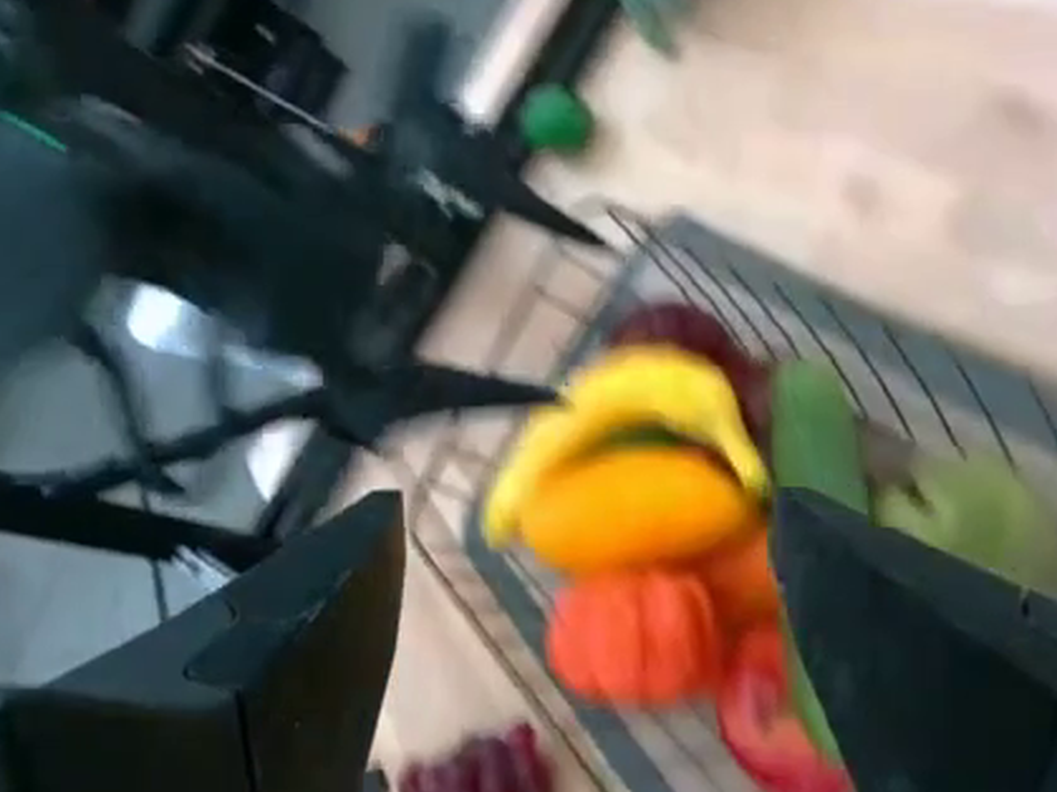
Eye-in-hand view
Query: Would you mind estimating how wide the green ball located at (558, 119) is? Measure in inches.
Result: 2.3 inches.
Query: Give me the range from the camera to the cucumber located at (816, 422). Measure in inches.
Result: 13.4 inches.
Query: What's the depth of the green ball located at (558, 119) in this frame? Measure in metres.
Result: 0.647 metres.
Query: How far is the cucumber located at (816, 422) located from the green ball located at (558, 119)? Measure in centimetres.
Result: 39.0 centimetres.
